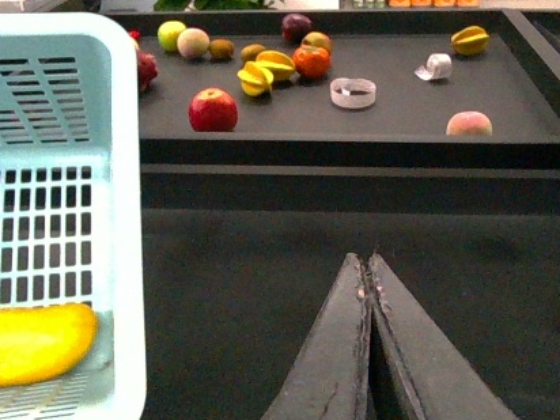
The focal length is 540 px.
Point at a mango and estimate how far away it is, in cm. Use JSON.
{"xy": [14, 345], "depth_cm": 41.9}
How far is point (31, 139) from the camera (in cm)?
50.5
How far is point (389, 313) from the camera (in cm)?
8.1
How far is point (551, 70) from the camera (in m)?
1.102
